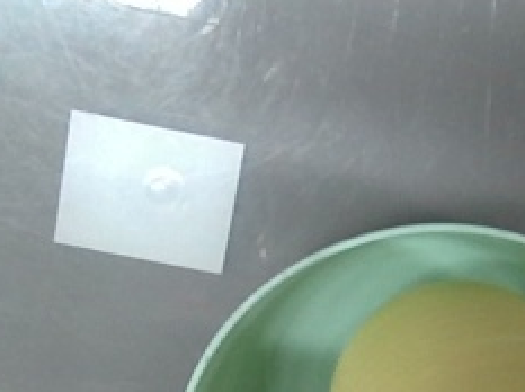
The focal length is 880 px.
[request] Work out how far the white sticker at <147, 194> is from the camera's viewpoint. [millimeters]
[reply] 228 mm.
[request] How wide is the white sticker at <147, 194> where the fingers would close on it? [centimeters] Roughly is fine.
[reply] 4 cm.
